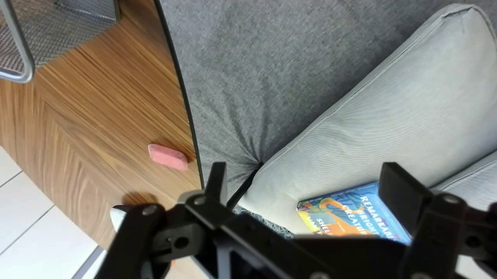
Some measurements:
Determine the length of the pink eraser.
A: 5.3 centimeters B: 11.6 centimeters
A
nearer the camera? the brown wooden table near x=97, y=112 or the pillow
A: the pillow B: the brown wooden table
B
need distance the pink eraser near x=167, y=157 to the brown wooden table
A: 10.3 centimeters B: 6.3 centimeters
A
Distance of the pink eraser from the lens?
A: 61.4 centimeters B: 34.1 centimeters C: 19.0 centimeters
B
